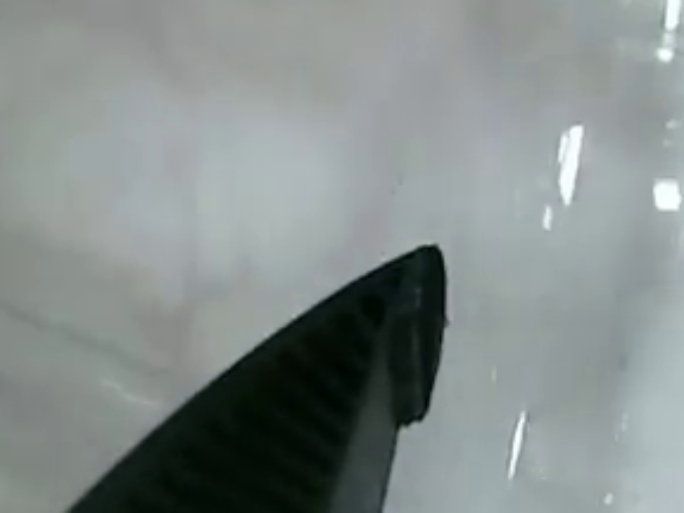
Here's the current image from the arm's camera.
> distance from camera to the spot at pixel 407,191? Use a full sentence.
Measured from the camera, the spot at pixel 407,191 is 0.154 meters away.
> I want the one farther from the camera, the spot at pixel 435,350 or the spot at pixel 46,471. Use a full sentence.
Of the spot at pixel 435,350 and the spot at pixel 46,471, the one sitting further away is the spot at pixel 46,471.
> Work out how far the spot at pixel 58,222 is from the camera's viewpoint. Use a full sentence.
The spot at pixel 58,222 is at a depth of 0.169 meters.
> What's the camera depth reading for the spot at pixel 355,165? Use a full sentence.
Measured from the camera, the spot at pixel 355,165 is 0.154 meters away.
> Please report the distance between the lens and the spot at pixel 136,188. Tell me briefly.
The spot at pixel 136,188 sits 0.163 meters from the camera.
> Can you tell how far the spot at pixel 138,388 is from the camera? Use a full sentence.
The distance from the camera to the spot at pixel 138,388 is 0.180 meters.
